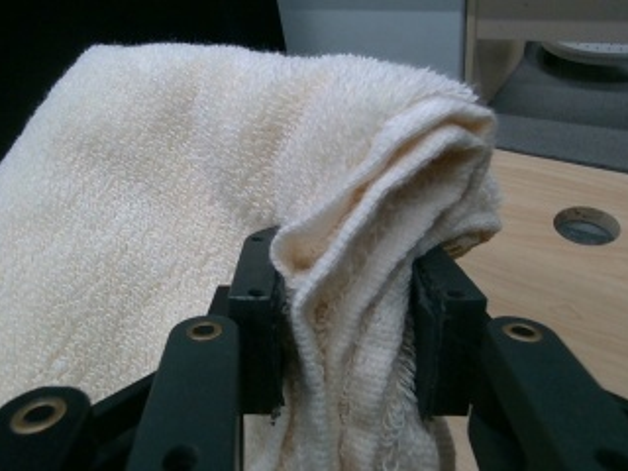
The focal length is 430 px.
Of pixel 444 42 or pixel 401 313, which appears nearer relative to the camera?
pixel 401 313

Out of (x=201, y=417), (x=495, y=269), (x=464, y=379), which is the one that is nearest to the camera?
(x=201, y=417)

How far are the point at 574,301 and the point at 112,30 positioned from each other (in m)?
1.131

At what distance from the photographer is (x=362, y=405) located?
7.9 centimetres

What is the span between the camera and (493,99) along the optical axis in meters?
1.623

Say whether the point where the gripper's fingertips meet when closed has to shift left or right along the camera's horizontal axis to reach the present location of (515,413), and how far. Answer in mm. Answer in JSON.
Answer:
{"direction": "right", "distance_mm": 22}

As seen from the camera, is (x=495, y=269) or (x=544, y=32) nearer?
(x=495, y=269)

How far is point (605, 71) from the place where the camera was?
1603 millimetres

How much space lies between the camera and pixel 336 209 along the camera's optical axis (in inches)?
3.05

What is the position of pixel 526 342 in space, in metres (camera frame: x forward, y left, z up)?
(0.066, -0.033, -0.016)

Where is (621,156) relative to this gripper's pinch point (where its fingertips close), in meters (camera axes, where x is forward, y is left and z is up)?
(1.159, -0.894, 0.239)

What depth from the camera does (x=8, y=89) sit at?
0.880 metres

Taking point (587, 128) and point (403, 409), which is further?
point (587, 128)

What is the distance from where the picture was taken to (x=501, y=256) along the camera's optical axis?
36.9 cm

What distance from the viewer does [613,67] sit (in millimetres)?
1614

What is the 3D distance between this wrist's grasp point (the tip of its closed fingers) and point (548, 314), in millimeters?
275

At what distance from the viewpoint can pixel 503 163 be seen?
1.498 feet

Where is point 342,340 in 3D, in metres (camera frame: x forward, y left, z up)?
(0.080, -0.005, -0.020)

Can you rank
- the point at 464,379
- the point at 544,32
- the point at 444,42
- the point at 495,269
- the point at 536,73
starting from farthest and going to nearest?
the point at 536,73, the point at 444,42, the point at 544,32, the point at 495,269, the point at 464,379

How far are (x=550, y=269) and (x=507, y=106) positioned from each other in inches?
55.57

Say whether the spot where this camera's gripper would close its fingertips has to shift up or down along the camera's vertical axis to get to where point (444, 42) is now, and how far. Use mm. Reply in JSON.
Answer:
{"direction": "up", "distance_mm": 617}

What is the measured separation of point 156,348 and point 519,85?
1863mm

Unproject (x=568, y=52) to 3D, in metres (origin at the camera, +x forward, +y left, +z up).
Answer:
(1.604, -0.942, 0.682)

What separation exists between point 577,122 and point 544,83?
0.295 metres

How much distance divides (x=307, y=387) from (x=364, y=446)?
0.052ft

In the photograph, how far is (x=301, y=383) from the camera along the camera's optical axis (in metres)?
0.080

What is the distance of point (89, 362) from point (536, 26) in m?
1.452
